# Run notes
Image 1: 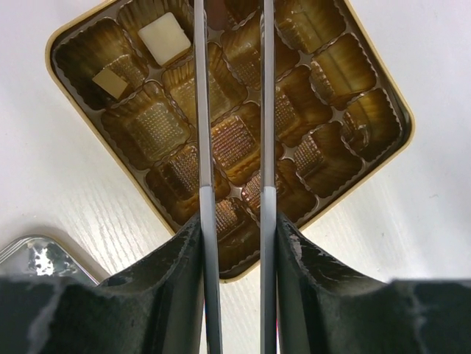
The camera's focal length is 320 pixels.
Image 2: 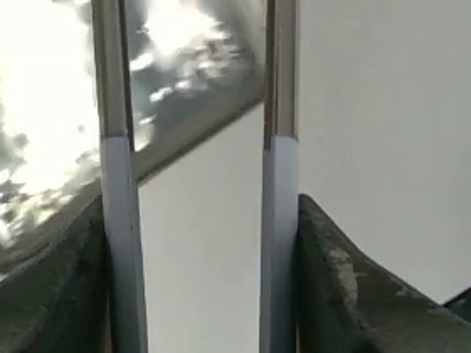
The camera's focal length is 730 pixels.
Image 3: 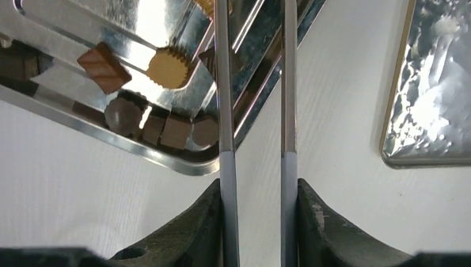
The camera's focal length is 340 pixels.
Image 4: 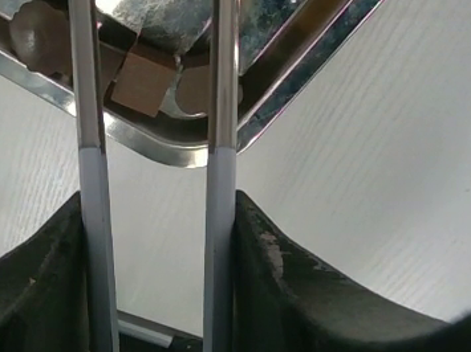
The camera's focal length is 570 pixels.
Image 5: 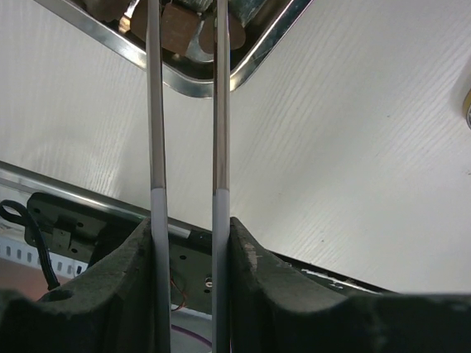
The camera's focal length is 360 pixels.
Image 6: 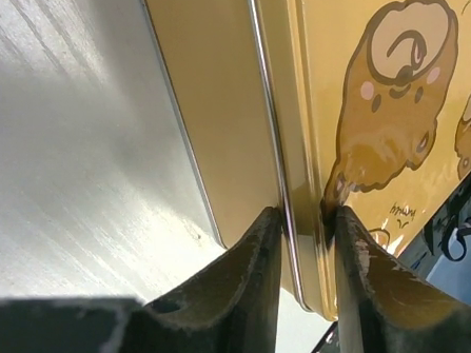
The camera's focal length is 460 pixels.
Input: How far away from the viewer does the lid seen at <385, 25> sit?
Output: About 4.8 inches from the camera.
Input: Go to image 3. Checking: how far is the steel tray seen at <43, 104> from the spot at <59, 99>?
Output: That's roughly 0.5 inches.
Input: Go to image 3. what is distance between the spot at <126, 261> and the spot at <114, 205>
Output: 11.2 inches
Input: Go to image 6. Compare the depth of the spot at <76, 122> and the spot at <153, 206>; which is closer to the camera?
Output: The spot at <76, 122>, I think.
